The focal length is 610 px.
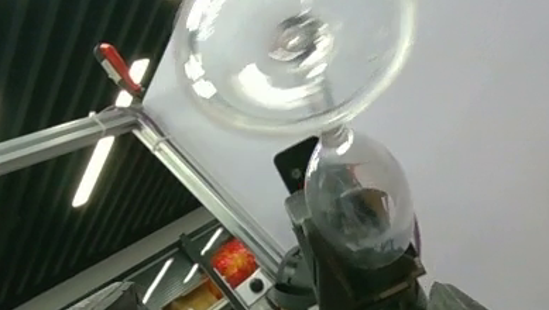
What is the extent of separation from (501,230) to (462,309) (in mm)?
681

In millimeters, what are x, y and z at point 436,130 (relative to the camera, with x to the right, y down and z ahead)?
(204, -30, 758)

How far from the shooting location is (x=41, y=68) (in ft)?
8.83

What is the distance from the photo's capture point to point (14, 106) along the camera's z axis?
9.021 feet

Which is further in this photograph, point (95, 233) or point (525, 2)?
point (95, 233)

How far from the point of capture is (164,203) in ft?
15.98

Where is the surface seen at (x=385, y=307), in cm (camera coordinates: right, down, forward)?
(8.0, 11.0, 42.5)

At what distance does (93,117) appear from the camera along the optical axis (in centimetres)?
96.5

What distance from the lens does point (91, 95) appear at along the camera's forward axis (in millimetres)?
3098

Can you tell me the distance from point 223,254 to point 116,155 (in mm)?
1347

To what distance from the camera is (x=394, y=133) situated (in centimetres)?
79.1

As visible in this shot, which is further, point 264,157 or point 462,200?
point 264,157

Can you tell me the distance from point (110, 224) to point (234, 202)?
3.66 metres

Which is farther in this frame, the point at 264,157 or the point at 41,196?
the point at 41,196

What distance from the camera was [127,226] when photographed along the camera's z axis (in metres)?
4.67

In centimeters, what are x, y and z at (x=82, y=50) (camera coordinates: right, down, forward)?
(-85.1, -46.0, 280.8)

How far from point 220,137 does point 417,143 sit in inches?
12.67

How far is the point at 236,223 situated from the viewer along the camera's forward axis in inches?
37.91

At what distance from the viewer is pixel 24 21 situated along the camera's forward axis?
242.9 centimetres

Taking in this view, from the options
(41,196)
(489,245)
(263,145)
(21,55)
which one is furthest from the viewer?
(41,196)

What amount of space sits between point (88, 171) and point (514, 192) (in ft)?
10.98

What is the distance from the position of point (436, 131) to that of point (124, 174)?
3.56m

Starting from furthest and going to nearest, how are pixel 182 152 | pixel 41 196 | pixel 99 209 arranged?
pixel 99 209 > pixel 41 196 > pixel 182 152
